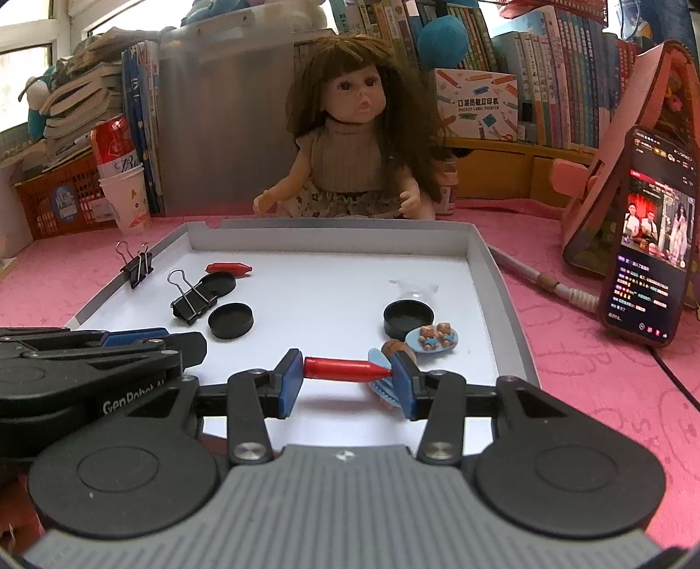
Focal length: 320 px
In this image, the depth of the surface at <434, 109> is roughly 13.5 inches.
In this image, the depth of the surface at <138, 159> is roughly 16.1 inches.
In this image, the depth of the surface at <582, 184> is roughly 10.1 inches.
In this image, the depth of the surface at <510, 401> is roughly 2.9 inches.
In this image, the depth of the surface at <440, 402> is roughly 3.1 inches.
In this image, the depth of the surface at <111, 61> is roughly 13.3 inches.
